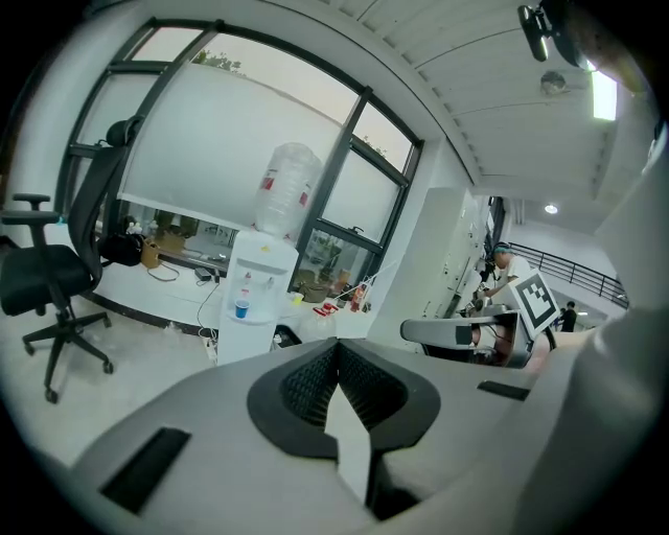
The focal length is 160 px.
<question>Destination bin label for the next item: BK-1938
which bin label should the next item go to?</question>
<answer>The next item should go to bin BK-1938.</answer>
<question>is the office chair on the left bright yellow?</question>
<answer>No, it's black.</answer>
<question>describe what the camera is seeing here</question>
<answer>A fisheye view past a gripper's dark textured fingers shows a bright room with a water dispenser by large windows, a rolling chair on the left, and people in the background on the right.</answer>
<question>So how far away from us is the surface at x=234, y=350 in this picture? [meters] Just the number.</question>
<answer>0.753</answer>
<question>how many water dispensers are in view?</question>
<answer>Just one.</answer>
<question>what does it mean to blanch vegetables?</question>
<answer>Boil them briefly, then cool in ice water.</answer>
